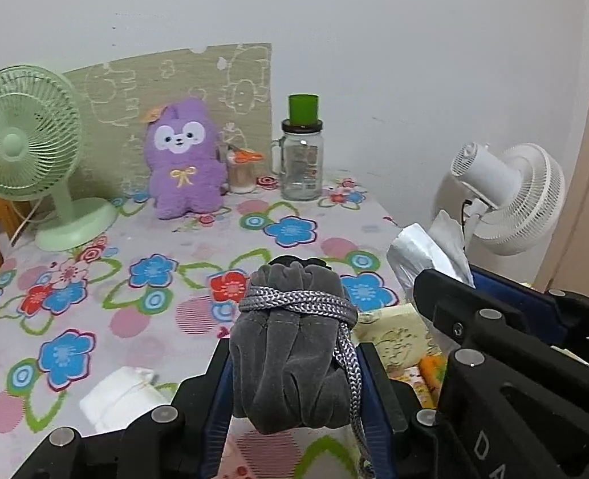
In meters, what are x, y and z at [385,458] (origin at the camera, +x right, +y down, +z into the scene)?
(0.021, 0.050, 0.067)

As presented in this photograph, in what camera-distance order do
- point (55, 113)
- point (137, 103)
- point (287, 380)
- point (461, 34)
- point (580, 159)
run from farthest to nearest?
point (580, 159), point (461, 34), point (137, 103), point (55, 113), point (287, 380)

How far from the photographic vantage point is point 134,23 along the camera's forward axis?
514 mm

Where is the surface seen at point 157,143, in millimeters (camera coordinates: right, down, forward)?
(-240, -172, 570)

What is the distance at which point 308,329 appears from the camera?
0.106m

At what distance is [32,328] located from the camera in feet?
1.162

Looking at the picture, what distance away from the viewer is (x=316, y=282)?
0.376 feet

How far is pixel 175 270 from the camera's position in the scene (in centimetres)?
46.1

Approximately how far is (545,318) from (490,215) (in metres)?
0.756

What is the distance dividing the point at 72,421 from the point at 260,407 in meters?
0.292

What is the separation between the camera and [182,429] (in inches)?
2.78

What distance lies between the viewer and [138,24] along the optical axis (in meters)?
0.517

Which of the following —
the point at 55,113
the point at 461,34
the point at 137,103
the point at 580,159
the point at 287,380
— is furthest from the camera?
the point at 580,159

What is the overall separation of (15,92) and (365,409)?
533 mm

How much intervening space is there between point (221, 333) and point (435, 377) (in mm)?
225

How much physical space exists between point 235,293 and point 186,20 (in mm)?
506

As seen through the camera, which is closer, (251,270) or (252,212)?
(251,270)

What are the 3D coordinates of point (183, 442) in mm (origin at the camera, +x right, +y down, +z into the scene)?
(-26, 47, 69)

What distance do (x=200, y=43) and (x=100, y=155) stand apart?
30.1cm

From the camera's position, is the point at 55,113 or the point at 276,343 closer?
the point at 276,343

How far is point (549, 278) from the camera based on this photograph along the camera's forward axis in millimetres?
1089

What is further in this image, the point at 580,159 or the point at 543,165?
the point at 580,159

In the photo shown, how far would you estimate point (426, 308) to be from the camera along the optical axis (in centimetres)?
12.4
